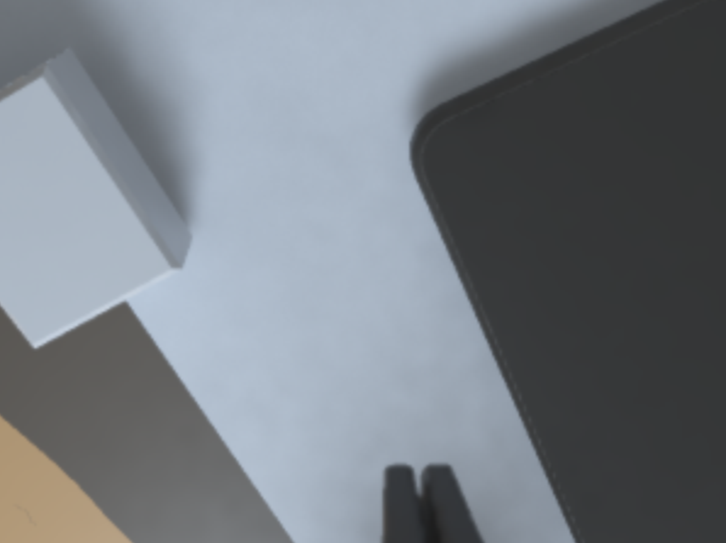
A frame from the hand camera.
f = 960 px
Input: how far is it the phone seen at (661, 308) to the block seen at (47, 200)
Output: 12.4 cm
Input: From where this photo was taken, how far away is the phone seen at (661, 308)?
Output: 20.2 cm
Input: Not the pixel distance, the real one: how far is the spot at pixel (47, 305) from the spot at pixel (673, 191)?
Output: 12.4 cm
Input: Give me the range from the camera to the block seen at (47, 200).
Output: 17.4 cm
Input: Let me know the depth of the spot at pixel (200, 478).
Output: 22.2 cm
Input: What is the distance between the camera and the spot at pixel (47, 305)?
Output: 18.1 cm
